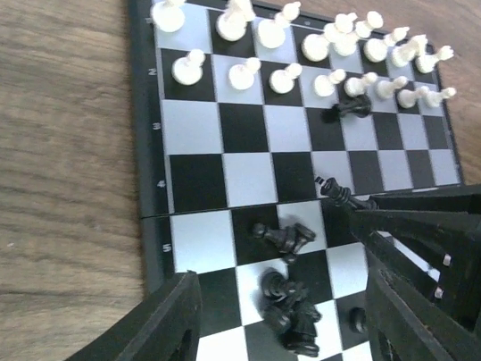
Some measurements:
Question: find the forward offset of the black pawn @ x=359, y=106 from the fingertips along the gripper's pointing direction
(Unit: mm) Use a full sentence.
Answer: The approach-axis offset between the TCP and the black pawn @ x=359, y=106 is 187 mm.

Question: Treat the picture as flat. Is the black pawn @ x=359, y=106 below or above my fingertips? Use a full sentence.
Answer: The black pawn @ x=359, y=106 appears above the fingertips in the picture.

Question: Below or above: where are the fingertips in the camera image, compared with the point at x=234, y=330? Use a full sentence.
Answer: The fingertips appear above the point at x=234, y=330 in the camera image.

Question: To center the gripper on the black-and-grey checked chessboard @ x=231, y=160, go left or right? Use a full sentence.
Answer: Relative to the end effector, the black-and-grey checked chessboard @ x=231, y=160 falls on the left.

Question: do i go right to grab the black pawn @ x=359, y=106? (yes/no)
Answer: Yes.

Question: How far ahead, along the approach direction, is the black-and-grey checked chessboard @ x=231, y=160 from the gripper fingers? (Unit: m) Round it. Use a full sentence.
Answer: The along-axis distance from the fingertips to the black-and-grey checked chessboard @ x=231, y=160 works out to 0.12 m.

